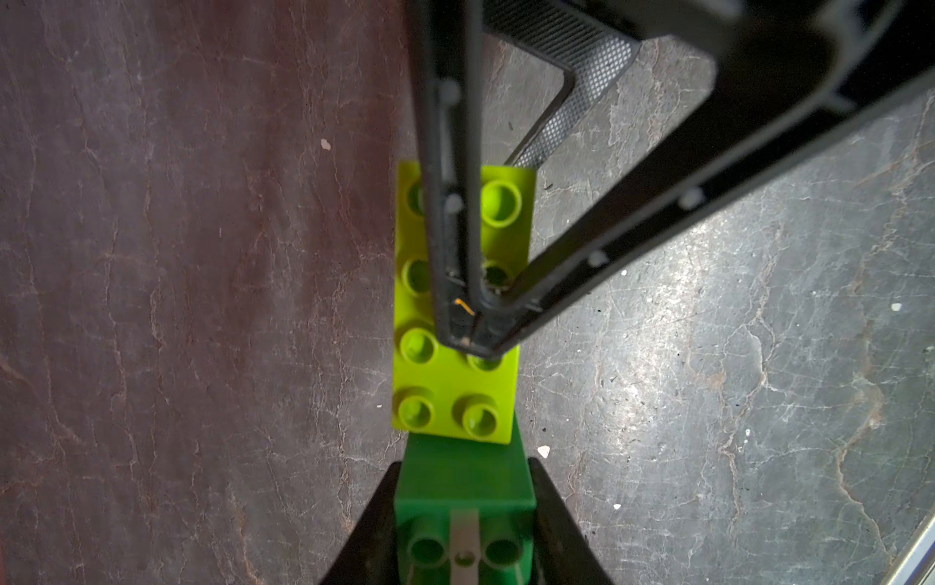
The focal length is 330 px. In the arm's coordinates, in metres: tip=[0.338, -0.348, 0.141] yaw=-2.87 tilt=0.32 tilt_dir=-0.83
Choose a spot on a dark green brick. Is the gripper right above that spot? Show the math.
Dark green brick: pixel (466, 477)
Going straight down, the gripper lands at: (464, 476)
Gap right in the image ≈ 0.003 m
Gap up in the image ≈ 0.013 m
Image right, in the arm's axes = (cos(yaw), sin(yaw)) = (cos(-2.87), sin(-2.87)) = (-0.963, -0.268)
Image up, in the arm's axes = (-sin(yaw), cos(yaw)) = (0.268, -0.963)
Move = gap right * image right + gap up * image up = 0.003 * (-0.963, -0.268) + 0.013 * (0.268, -0.963) = (0.001, -0.013) m
Target = tip + move = (0.338, -0.348) + (0.001, -0.013) = (0.339, -0.361) m
Distance to move = sqrt(0.001^2 + (-0.013)^2) = 0.013 m
Lined up (within 0.02 m)? 0.013 < 0.02, so yes
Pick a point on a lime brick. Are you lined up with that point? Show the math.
Lime brick: pixel (456, 375)
Going straight down, the gripper lands at: (464, 476)
Gap right in the image ≈ 0.000 m
Gap up in the image ≈ 0.033 m
Image right, in the arm's axes = (cos(yaw), sin(yaw)) = (cos(-2.87), sin(-2.87)) = (-0.963, -0.268)
Image up, in the arm's axes = (-sin(yaw), cos(yaw)) = (0.268, -0.963)
Move = gap right * image right + gap up * image up = 0.000 * (-0.963, -0.268) + 0.033 * (0.268, -0.963) = (0.009, -0.032) m
Target = tip + move = (0.338, -0.348) + (0.009, -0.032) = (0.347, -0.380) m
Distance to move = sqrt(0.009^2 + (-0.032)^2) = 0.033 m
Lined up (within 0.02 m)? 0.033 >= 0.02, so no
